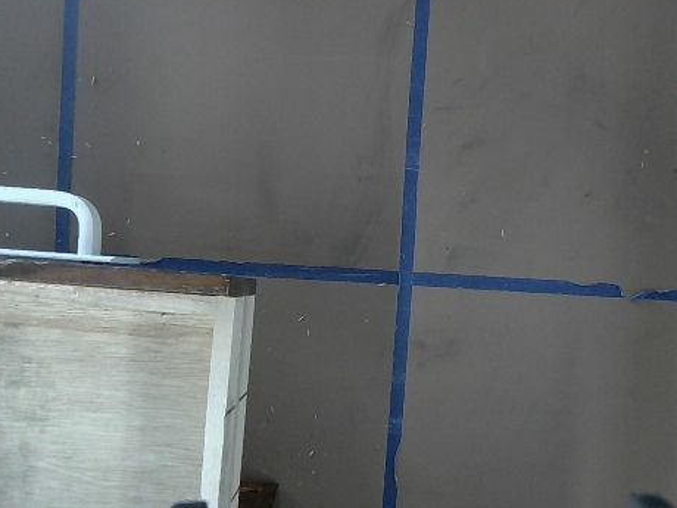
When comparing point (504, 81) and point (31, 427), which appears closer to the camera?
point (31, 427)

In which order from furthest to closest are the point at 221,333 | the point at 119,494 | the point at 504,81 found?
the point at 504,81, the point at 119,494, the point at 221,333

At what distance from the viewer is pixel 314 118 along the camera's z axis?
1.579 feet

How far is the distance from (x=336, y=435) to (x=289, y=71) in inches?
10.26

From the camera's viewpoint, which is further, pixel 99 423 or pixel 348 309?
pixel 348 309

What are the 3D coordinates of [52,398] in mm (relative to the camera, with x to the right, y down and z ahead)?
(-155, 78, 374)

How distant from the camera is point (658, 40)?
47.0cm

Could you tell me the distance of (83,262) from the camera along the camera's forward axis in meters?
0.335

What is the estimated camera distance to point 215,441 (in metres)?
0.324

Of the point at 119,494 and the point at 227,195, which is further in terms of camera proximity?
the point at 227,195

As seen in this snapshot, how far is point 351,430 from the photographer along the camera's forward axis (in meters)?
0.492

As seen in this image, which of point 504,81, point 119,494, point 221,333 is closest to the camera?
point 221,333

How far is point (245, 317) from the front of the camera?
14.07 inches

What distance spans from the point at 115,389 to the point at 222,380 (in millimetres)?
83

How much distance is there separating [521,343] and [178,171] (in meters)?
0.272

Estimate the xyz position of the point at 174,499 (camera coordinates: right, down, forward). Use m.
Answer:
(-0.089, 0.133, 0.370)

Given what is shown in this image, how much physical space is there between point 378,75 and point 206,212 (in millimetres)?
154

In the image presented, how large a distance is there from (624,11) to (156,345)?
38.1 cm

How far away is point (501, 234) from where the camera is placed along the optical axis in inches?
18.95

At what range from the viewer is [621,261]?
0.479m

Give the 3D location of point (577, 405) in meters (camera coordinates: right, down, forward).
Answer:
(0.172, 0.109, 0.486)

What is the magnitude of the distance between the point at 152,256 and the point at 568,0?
1.121 feet

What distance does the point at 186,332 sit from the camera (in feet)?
1.223
